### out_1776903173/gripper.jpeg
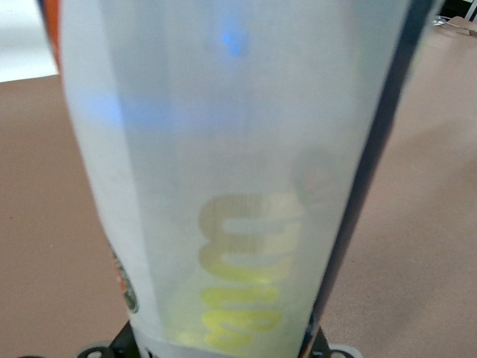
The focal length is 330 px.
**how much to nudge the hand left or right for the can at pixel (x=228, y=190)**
0.7 centimeters to the right

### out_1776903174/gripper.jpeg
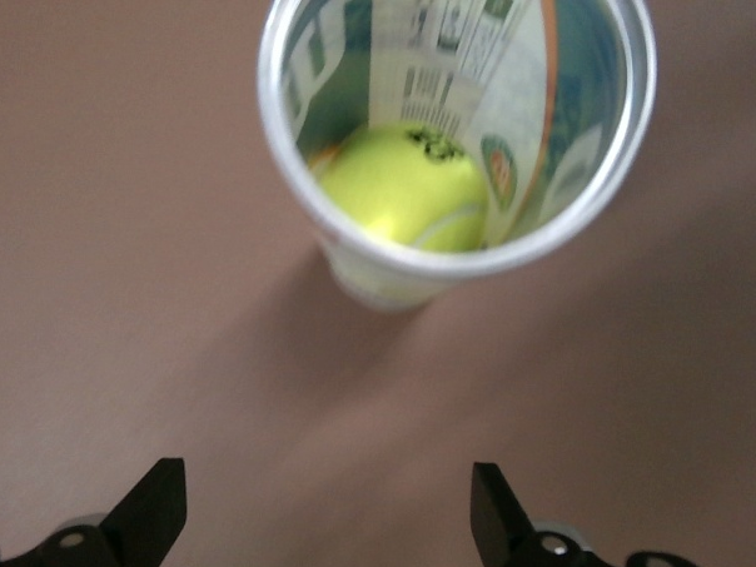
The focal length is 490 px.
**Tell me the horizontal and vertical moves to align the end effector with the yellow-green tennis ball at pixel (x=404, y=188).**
2.7 centimeters to the right / 10.3 centimeters up

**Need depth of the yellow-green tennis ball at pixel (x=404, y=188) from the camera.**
17.6 centimeters

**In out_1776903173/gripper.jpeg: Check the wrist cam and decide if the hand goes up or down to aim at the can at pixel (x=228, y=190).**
up

